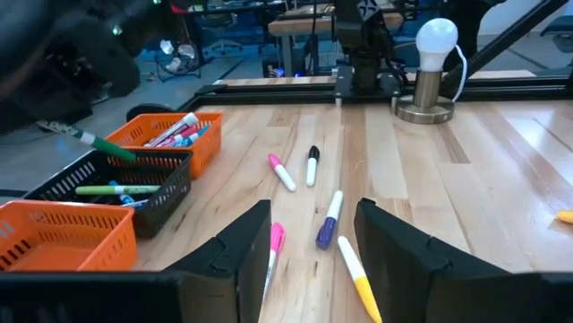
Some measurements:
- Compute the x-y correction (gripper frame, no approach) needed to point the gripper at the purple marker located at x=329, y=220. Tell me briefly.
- You'd move 3.1 centimetres right and 10.0 centimetres down.
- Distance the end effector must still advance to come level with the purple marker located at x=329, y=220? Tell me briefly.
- 16.3 centimetres in the pointing direction.
